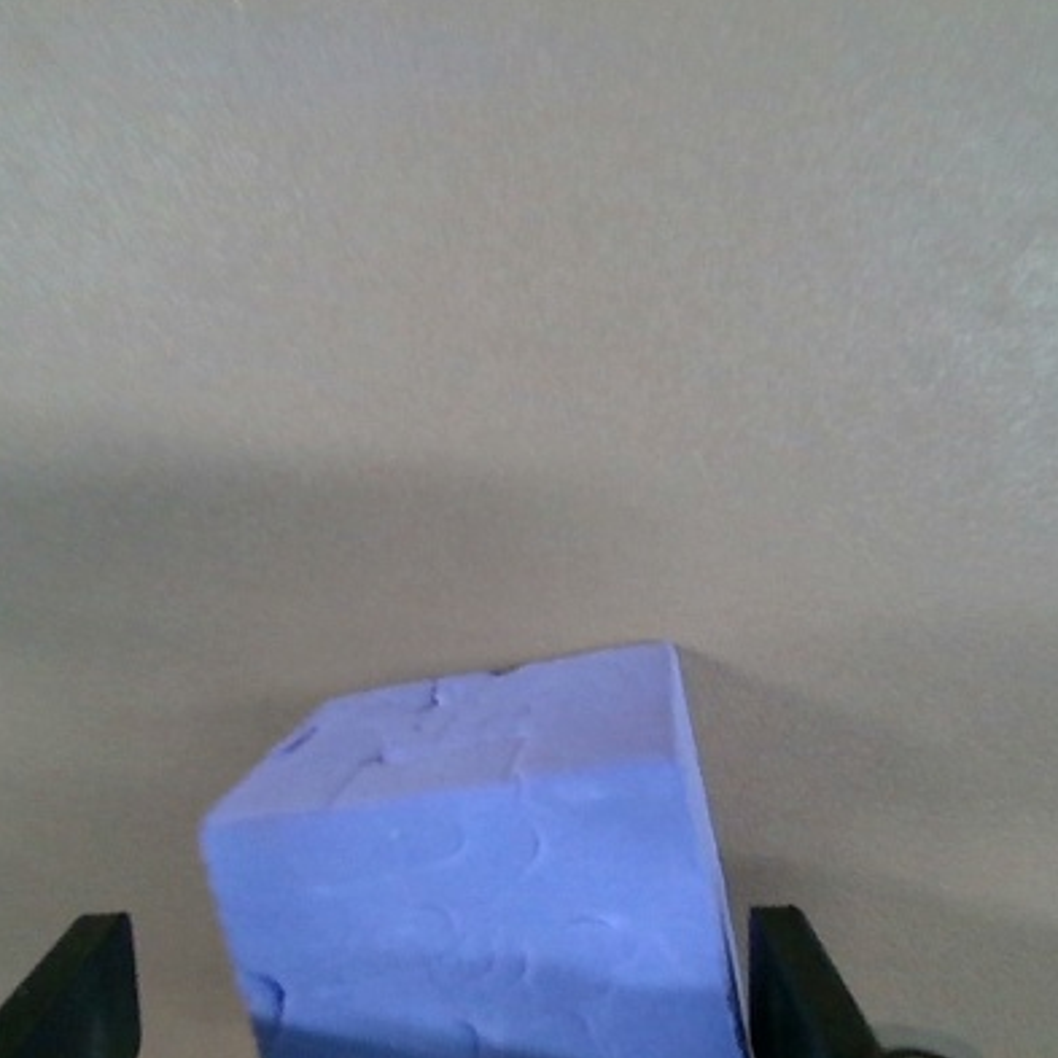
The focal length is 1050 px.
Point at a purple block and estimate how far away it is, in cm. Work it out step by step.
Position in the image: (469, 884)
Endpoints: (243, 989), (726, 906)
Apparent span = √((726 - 243)² + (989 - 906)²) = 490 px
Actual span ≈ 5.9 cm
Depth = focal length · actual span / apparent span = 1050 · 5.9 / 490 = 12.6 cm
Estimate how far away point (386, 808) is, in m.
0.121
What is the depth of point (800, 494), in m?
0.169
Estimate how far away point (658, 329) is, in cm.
16.8
